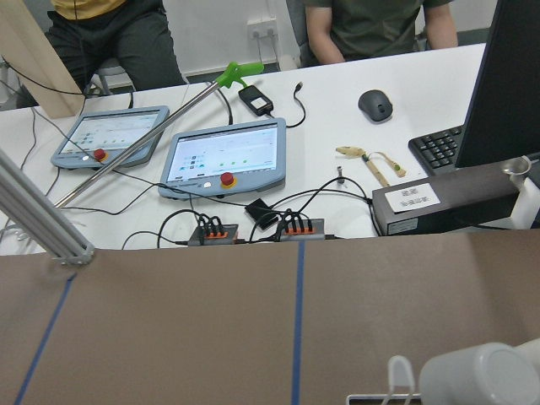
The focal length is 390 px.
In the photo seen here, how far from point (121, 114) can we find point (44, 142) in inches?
10.54

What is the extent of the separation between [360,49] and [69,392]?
1.23m

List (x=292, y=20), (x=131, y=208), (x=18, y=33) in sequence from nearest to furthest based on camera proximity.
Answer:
(x=131, y=208) → (x=18, y=33) → (x=292, y=20)

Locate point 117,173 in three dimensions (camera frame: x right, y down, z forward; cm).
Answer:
(-39.4, -7.2, 100.4)

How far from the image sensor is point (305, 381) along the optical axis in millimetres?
487

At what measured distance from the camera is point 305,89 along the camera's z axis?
3.515ft

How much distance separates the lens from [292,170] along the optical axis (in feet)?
2.88

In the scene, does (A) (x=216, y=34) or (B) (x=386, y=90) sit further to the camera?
(A) (x=216, y=34)

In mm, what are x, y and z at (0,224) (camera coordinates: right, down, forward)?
(-673, 59, 968)

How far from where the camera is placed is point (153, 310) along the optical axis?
0.60 meters

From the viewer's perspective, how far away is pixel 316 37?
1.31 meters

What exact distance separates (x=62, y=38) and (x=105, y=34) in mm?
163

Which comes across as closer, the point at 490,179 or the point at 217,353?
the point at 217,353

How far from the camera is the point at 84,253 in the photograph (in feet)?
2.17

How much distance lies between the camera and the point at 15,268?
0.71 m

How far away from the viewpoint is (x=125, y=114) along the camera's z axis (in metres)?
1.13

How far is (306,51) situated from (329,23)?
170 millimetres

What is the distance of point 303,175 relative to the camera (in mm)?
863

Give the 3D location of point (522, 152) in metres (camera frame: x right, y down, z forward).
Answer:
(0.391, -0.076, 0.604)

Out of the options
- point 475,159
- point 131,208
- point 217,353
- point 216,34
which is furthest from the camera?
point 216,34

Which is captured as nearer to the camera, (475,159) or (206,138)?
(475,159)

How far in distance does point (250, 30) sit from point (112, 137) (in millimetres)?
1496

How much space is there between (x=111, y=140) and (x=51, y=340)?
0.60m
